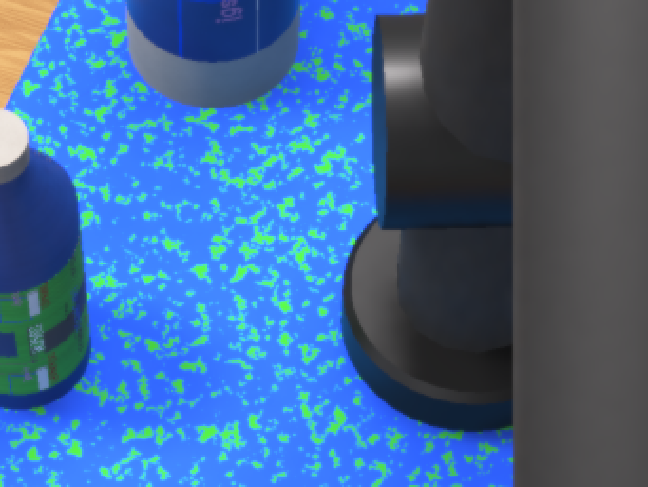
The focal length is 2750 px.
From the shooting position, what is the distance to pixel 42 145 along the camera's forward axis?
4.505 ft

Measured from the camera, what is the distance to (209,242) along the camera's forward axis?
1346mm

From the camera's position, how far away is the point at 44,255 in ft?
3.905

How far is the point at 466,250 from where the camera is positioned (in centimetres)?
120.4

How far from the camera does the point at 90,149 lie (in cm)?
137.3

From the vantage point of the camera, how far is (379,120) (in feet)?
3.845
